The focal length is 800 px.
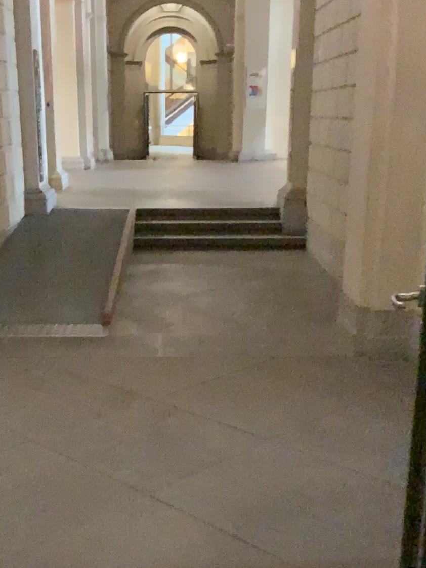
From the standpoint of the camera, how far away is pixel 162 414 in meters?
4.20

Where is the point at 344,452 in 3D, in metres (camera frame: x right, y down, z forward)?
(0.62, 0.79, 3.79)

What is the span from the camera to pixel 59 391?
4.47m

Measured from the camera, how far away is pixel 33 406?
4.25m

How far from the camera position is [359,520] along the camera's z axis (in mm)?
3178

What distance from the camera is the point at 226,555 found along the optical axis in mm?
2897

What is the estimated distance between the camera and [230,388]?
180 inches

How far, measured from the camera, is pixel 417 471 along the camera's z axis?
2.47 metres

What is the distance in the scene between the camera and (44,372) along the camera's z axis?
4.75m

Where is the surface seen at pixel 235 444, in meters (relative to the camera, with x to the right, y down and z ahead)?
(0.11, 0.78, 3.86)

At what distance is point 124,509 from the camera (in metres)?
3.21
